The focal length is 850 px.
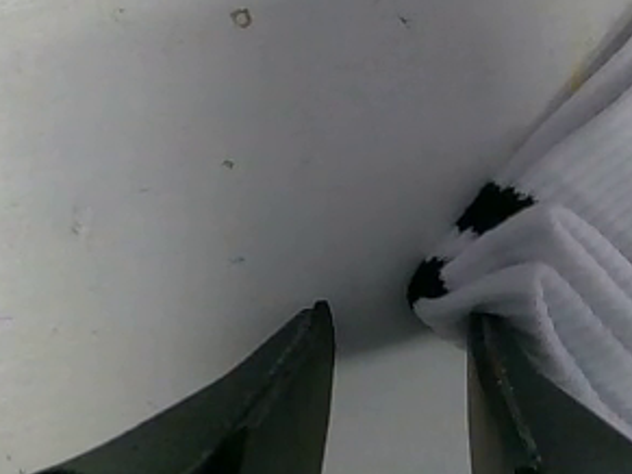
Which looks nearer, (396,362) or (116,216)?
(116,216)

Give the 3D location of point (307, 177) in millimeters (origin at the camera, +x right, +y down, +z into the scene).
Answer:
(-1, -10, 140)

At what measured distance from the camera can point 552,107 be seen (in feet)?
0.47

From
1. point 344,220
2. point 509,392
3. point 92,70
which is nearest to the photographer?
point 509,392

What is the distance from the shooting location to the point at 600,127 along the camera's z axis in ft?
0.48

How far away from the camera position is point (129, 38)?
0.406ft

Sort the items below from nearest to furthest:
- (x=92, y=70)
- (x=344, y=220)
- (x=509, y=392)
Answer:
(x=509, y=392) < (x=92, y=70) < (x=344, y=220)

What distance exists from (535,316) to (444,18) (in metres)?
0.06

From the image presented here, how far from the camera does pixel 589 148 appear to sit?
0.15 meters

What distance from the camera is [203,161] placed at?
0.14 meters

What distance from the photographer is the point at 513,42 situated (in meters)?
0.14

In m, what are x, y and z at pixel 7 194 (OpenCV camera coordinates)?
(-0.045, -0.006, 0.131)

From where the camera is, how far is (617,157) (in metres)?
0.15

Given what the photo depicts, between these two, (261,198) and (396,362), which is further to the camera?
(396,362)

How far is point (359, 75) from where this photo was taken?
0.437 feet

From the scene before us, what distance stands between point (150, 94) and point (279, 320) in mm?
46

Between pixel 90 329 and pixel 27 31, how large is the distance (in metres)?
0.05

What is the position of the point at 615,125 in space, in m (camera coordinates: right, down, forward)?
(0.053, -0.020, 0.146)

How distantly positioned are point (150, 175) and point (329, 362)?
0.134ft

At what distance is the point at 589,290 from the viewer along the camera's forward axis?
158 mm

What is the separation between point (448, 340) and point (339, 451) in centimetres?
3.1
